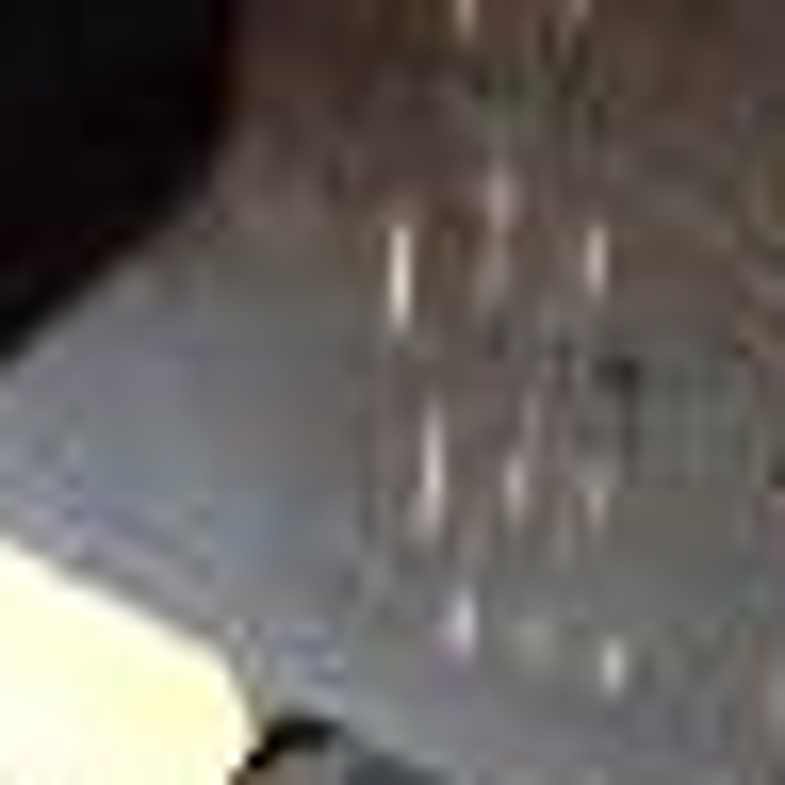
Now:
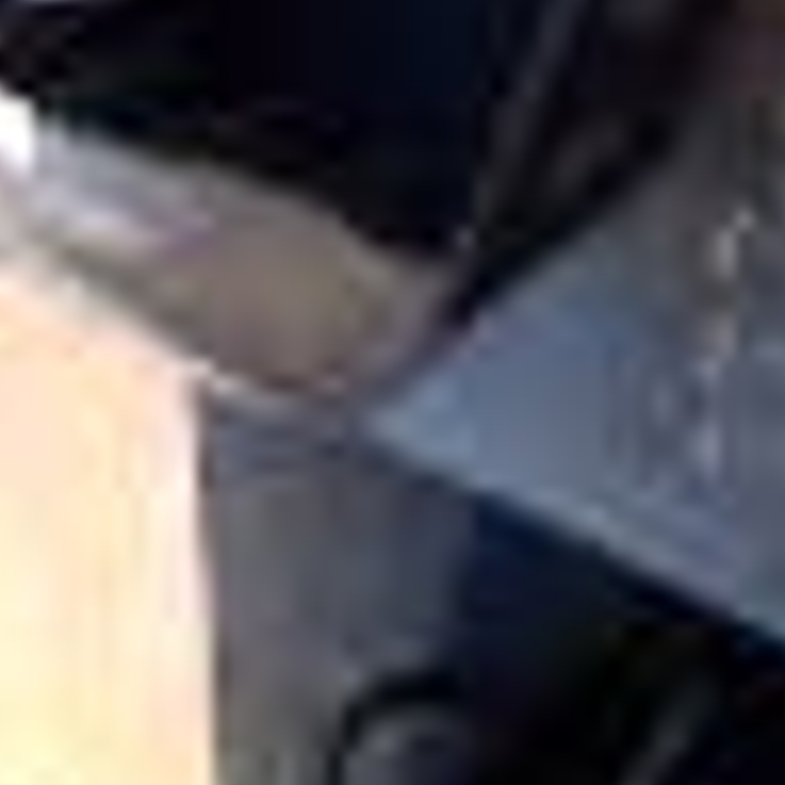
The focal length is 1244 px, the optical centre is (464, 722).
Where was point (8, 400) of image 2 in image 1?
out of view
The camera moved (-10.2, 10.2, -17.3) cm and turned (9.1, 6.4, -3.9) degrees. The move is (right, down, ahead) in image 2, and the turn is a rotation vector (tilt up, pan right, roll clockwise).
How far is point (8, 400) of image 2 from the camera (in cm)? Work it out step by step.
Match in image 1: out of view, so can't triangulate
Depth by eye: about 130.7 cm
